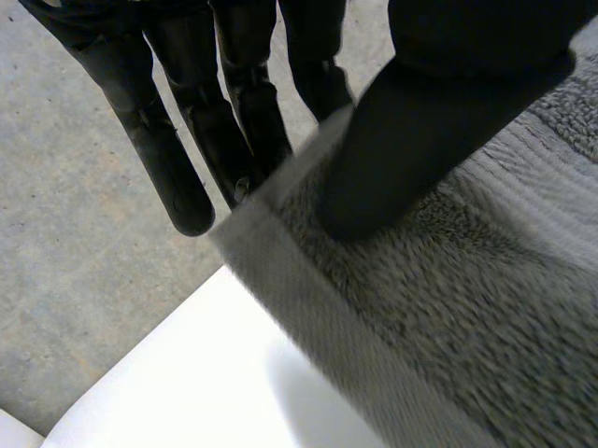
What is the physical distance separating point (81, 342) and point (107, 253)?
0.390 feet

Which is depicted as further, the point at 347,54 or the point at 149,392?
the point at 347,54

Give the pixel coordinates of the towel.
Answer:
(468, 309)

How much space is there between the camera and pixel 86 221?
0.452m

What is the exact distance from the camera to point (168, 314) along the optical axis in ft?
1.628

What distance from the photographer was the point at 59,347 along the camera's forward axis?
18.00 inches

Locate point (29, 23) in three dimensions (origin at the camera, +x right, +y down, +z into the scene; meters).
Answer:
(-0.306, -0.231, 0.412)

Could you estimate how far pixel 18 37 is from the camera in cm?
41.0

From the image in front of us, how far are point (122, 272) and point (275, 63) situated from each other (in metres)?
0.349

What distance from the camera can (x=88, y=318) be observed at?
464mm

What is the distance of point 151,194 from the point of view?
18.66 inches

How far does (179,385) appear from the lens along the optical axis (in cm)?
34.1

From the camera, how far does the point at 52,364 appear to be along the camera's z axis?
1.497 ft

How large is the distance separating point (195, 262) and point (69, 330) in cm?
17.5

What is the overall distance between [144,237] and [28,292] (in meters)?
0.147

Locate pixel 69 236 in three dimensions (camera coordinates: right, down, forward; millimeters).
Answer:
(-283, 12, 447)
